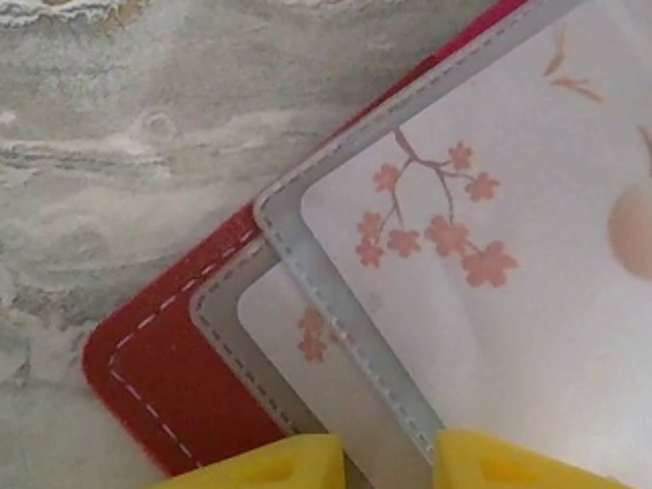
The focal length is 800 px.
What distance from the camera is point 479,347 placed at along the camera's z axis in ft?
0.312

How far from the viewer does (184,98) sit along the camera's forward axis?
0.326 feet

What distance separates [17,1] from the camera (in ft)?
0.311

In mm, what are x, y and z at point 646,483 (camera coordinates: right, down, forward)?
(39, 29, 97)

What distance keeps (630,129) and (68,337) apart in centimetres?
7.2

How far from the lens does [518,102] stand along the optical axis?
9.8 cm

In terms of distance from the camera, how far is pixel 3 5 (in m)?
0.094

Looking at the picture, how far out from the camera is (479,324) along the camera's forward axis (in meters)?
0.095

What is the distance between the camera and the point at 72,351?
93 mm

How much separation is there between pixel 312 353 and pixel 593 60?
5.1 cm

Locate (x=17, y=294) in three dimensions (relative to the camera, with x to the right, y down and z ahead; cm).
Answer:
(-3.4, 0.5, 9.2)

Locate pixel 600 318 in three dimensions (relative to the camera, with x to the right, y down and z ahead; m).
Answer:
(0.033, 0.009, 0.097)

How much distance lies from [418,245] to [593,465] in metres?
0.034

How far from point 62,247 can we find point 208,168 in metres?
0.019

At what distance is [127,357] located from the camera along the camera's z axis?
0.094 m

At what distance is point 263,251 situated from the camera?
0.096m

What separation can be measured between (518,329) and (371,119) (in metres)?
0.031
